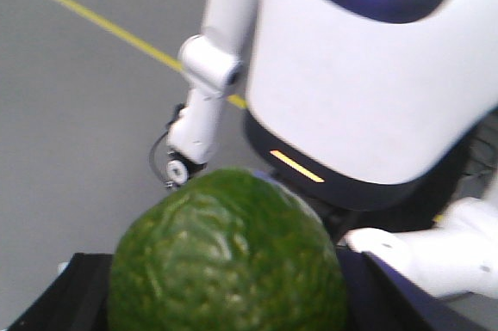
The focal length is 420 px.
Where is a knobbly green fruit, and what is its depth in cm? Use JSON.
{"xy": [227, 300], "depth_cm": 8.2}
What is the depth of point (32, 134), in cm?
162.9
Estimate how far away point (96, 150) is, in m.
1.68
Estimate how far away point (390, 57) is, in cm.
44.1
